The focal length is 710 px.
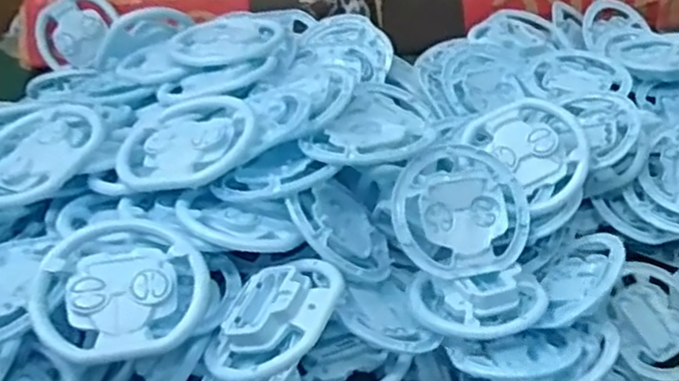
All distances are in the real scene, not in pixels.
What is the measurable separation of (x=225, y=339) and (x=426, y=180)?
181 millimetres

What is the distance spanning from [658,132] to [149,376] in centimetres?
46.2

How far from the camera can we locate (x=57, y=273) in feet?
1.617

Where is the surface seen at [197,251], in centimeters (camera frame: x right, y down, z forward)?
(-9.2, 4.3, 50.2)

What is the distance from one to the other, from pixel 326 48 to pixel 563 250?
0.974ft

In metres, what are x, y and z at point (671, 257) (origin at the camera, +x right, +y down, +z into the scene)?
(0.301, 0.059, 0.599)

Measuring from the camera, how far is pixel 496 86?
691 mm

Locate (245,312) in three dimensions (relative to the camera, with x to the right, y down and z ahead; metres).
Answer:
(-0.060, 0.083, 0.487)

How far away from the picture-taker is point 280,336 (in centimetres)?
46.1

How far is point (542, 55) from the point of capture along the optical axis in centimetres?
73.2

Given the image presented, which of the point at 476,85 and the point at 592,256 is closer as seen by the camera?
the point at 592,256

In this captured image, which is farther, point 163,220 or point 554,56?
point 554,56

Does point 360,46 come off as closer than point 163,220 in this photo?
No

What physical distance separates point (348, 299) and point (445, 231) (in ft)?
0.287

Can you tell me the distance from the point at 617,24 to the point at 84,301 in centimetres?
62.0

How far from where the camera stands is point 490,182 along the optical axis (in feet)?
1.742

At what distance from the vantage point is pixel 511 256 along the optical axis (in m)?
0.519

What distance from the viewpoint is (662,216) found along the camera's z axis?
0.557 meters

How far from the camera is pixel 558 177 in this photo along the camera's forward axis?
548mm

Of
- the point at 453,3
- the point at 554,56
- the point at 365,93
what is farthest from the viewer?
the point at 453,3

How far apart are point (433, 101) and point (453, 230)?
16.5cm

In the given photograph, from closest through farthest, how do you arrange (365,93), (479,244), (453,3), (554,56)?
(479,244), (365,93), (554,56), (453,3)

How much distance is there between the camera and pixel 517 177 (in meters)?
0.548
